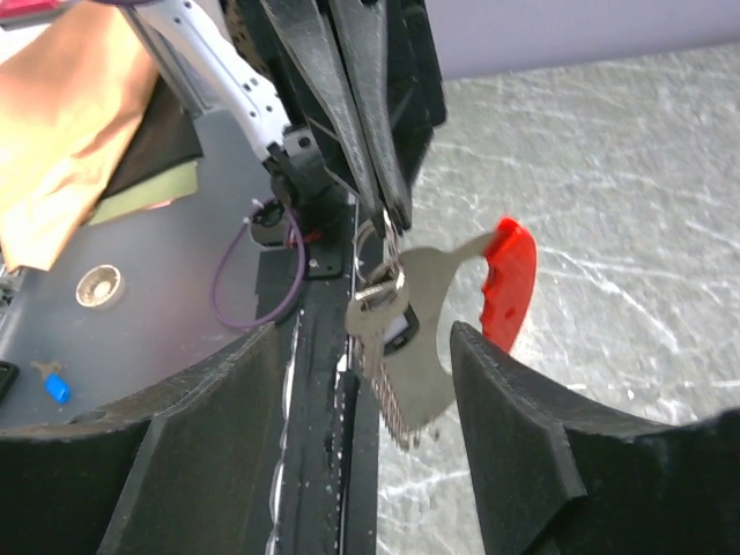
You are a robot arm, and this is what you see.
With left and right reversed by mistake, which of the key at [378, 303] or the curved red grip at [510, 254] would be picked as 'the one on the left'? -> The curved red grip
A box must be placed so both the key at [378, 303] and the curved red grip at [510, 254] are to its right in the image. Which one should it sit just beside, the curved red grip at [510, 254] or the key at [378, 303]? -> The key
